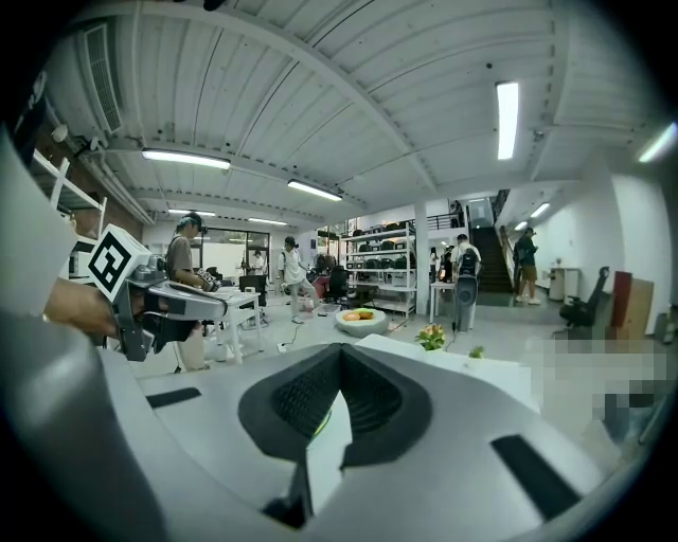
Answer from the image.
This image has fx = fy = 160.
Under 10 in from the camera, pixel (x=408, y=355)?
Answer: No.
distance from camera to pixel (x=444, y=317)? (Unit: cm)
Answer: 291.5 cm.
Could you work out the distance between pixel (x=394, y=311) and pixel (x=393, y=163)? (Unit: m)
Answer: 3.040 m.
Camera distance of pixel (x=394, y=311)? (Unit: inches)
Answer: 139.4 in.
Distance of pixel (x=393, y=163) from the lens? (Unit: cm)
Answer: 237.5 cm.
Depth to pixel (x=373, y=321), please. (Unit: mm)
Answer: 2415 mm.
